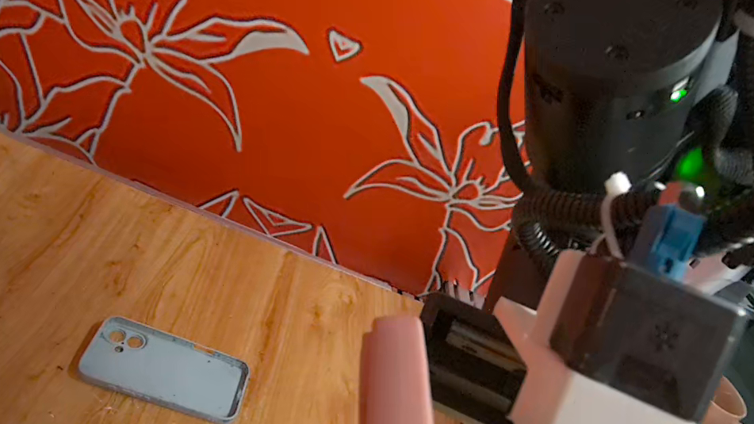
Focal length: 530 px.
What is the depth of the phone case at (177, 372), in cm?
50.1
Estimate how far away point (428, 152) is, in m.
0.755
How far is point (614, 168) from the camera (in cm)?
18.7
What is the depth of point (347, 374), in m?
0.637
